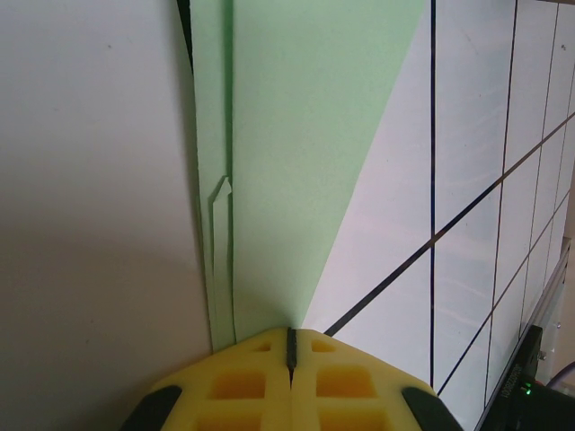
How far forward is the green paper near [318, 62], measured from the fingertips along where the gripper points? Answer in metres. Number only. 0.020
Would you say the end effector should go up or down, in its camera view, to point directly at the green paper near [318, 62]? up
L/R offset to the green paper near [318, 62] from the tips? Answer in metres. 0.006 to the right
